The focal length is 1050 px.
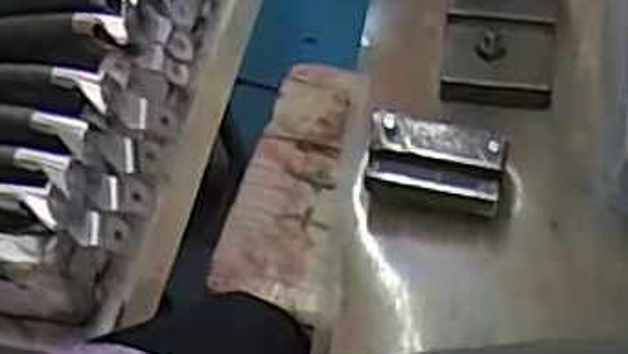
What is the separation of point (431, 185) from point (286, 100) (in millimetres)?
588

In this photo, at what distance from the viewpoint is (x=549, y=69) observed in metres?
0.59

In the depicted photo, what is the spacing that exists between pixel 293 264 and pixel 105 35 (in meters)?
0.37

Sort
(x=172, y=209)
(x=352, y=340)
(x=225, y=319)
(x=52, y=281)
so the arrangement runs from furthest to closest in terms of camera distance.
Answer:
(x=172, y=209) → (x=225, y=319) → (x=52, y=281) → (x=352, y=340)

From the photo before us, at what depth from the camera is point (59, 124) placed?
0.66 m

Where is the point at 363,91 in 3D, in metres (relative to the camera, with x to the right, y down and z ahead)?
(0.052, -0.088, 1.093)

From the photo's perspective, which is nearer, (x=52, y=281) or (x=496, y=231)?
(x=496, y=231)

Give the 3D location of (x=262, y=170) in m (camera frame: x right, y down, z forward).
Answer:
(-0.050, -0.006, 1.064)

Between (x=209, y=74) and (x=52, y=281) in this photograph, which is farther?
(x=209, y=74)

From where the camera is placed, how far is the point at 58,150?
0.65m

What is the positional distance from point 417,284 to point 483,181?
6.9cm

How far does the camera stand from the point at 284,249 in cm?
101.6

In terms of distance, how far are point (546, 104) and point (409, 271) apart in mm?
127

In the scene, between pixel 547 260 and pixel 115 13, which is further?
pixel 115 13

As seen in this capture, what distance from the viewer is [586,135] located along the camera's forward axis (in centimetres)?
57.7

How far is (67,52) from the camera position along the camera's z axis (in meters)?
0.71

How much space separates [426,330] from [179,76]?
271 millimetres

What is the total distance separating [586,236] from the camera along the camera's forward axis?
55.4 cm

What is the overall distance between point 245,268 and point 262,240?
38 millimetres

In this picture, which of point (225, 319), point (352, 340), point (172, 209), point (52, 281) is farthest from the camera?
point (172, 209)

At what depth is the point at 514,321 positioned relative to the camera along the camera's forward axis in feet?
1.75

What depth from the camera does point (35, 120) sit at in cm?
67.2

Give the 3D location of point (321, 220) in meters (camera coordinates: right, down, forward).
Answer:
(0.008, 0.043, 1.036)
